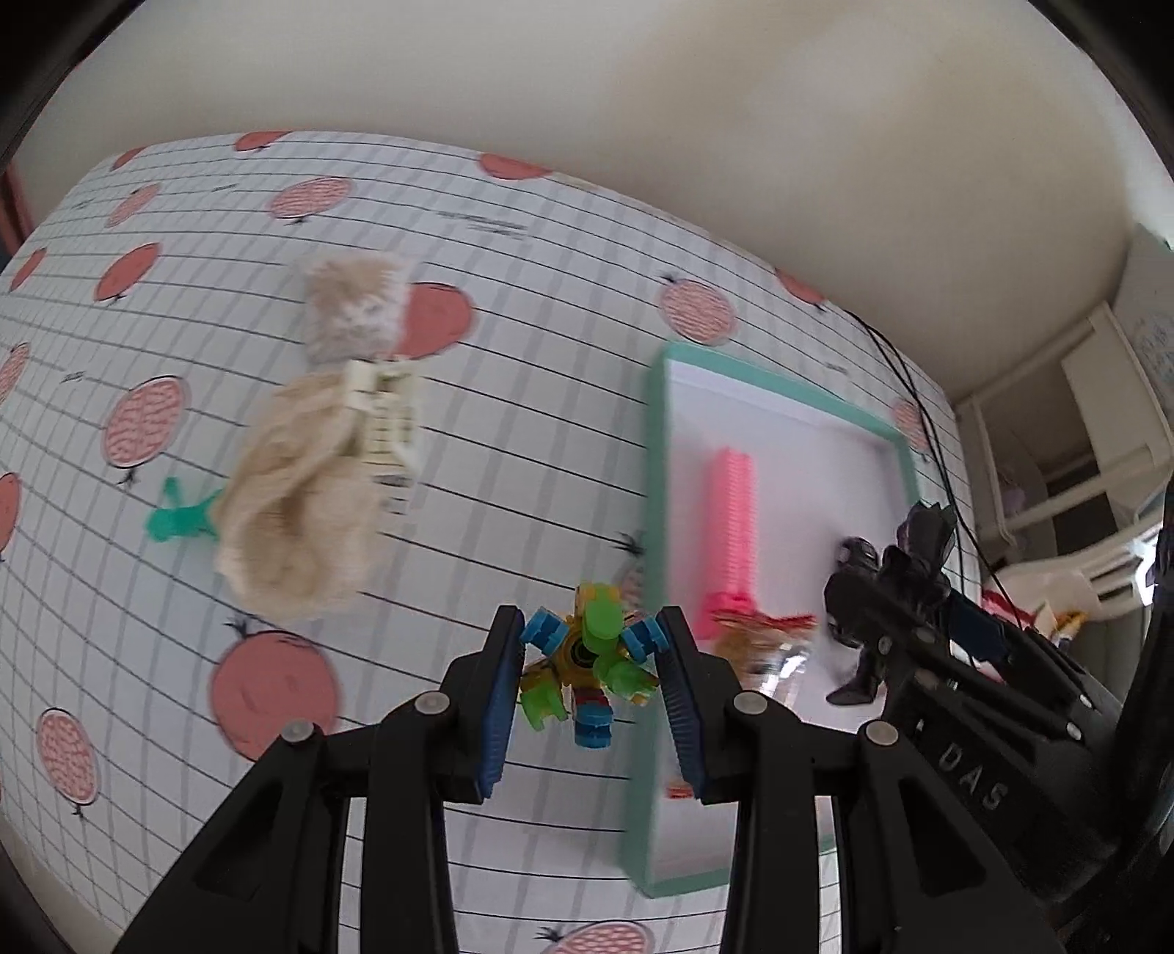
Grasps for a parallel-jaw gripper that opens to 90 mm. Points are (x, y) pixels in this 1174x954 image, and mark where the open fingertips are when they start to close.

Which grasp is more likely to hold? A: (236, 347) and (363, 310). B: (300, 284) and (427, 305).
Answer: B

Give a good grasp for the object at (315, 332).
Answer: [[288, 316], [430, 301]]

